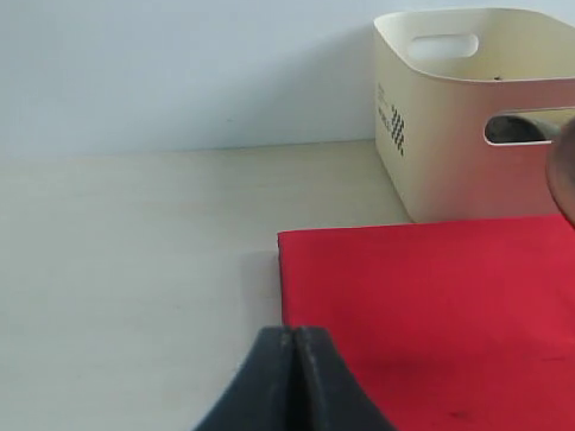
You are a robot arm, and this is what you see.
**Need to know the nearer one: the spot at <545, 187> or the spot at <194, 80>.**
the spot at <545, 187>

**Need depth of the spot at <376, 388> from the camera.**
~33.6 cm

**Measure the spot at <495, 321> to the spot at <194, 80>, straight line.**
~40.2 cm

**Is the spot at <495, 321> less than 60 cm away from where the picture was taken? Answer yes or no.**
yes

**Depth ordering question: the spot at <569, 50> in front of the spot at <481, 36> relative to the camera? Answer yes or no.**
yes

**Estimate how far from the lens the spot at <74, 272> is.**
~47.3 cm

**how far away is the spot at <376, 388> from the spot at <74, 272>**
~26.6 cm

